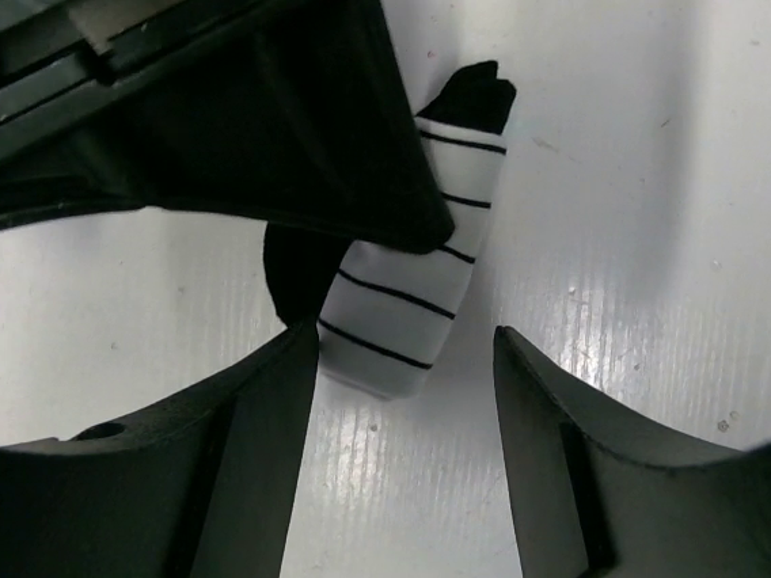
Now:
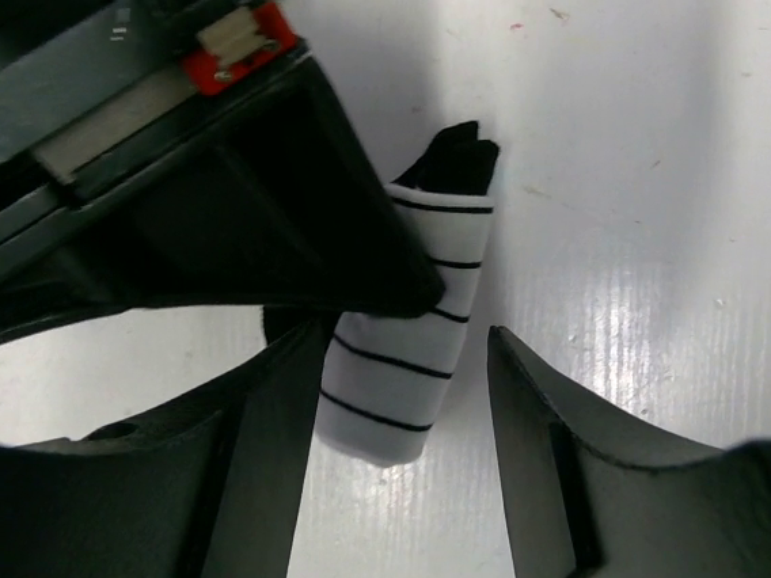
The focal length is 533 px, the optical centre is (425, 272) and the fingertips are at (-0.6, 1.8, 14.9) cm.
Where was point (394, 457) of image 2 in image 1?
[395, 391]
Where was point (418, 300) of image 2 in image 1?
[428, 235]
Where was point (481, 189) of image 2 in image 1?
[497, 128]
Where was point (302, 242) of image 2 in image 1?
[322, 157]
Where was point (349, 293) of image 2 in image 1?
[362, 221]
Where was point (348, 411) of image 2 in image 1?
[350, 343]
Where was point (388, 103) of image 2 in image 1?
[404, 45]
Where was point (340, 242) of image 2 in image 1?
[359, 162]
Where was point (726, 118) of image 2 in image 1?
[734, 84]
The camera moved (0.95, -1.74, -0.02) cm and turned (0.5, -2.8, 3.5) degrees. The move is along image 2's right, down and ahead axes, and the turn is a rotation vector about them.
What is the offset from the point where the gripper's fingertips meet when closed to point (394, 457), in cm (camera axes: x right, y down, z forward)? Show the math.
Match in image 1: (395, 391)
Lens distortion: small
With the camera's turn undone = (395, 391) rotated by (-0.5, 2.8, -3.5) degrees = (428, 397)
Disparity in y = 397 − 457 = -60 px
Pixels from centre = 397 − 272 = 125 px
Depth = (focal length × move down − pixels from centre × move ahead) / disparity = (533 × (-1.74) − 125 × (-0.02)) / (-60) = (-927.42 − (-2.5)) / (-60) = -924.92 / (-60) = 15.4 cm
Right of the camera = (x − centre x) × depth / focal length = (394 − 425) × 15.4 / 533 = -0.9 cm
Down from the camera = (y − centre y) × depth / focal length = (457 − 272) × 15.4 / 533 = 5.3 cm
From the fingertips = (right, down, depth) − fingertips = (-0.9, 5.3, 15.4) − (-0.6, 1.8, 14.9) = (-0.3, 3.5, 0.5) cm
Between the fingers? no
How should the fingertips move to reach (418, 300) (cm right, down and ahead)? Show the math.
Match in image 1: (428, 235)
Lens distortion: small
With the camera's turn undone = (428, 235) rotated by (-0.5, 2.8, -3.5) degrees = (452, 239)
Disparity in y = 239 − 300 = -61 px
Pixels from centre = 239 − 272 = -33 px
Depth = (focal length × move down − pixels from centre × move ahead) / disparity = (533 × (-1.74) − (-33) × (-0.02)) / (-61) = (-927.42 − 0.66) / (-61) = -928.08 / (-61) = 15.2 cm
Right of the camera = (x − centre x) × depth / focal length = (418 − 425) × 15.2 / 533 = -0.2 cm
Down from the camera = (y − centre y) × depth / focal length = (300 − 272) × 15.2 / 533 = 0.8 cm
From the fingertips = (right, down, depth) − fingertips = (-0.2, 0.8, 15.2) − (-0.6, 1.8, 14.9) = (0.4, -1.0, 0.3) cm
Between the fingers? maybe
